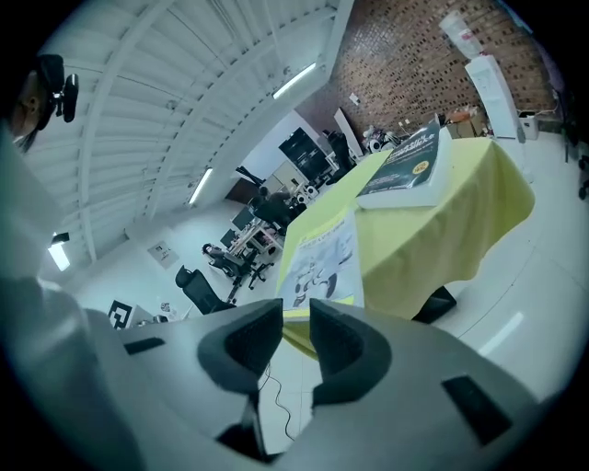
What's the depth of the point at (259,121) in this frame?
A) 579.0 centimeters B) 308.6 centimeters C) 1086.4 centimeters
B) 308.6 centimeters
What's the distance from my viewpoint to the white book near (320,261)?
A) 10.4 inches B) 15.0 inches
A) 10.4 inches
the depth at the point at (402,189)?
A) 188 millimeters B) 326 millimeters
A) 188 millimeters
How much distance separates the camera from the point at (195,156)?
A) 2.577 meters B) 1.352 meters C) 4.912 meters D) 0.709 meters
A) 2.577 meters
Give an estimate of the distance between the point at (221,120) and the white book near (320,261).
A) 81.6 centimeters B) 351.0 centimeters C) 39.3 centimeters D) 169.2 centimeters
B) 351.0 centimeters
